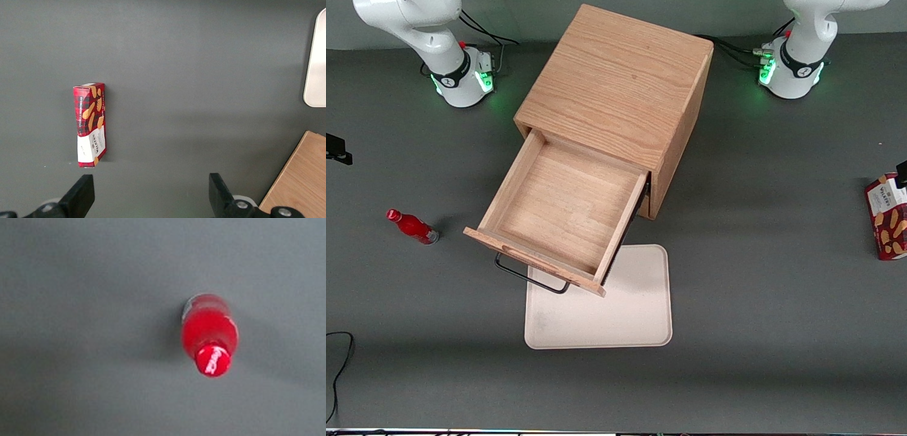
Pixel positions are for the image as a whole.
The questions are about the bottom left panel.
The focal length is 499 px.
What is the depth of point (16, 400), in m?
0.62
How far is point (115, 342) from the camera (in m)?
0.58
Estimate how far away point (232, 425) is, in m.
0.61
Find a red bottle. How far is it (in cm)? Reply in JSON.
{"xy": [210, 340], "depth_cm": 40.5}
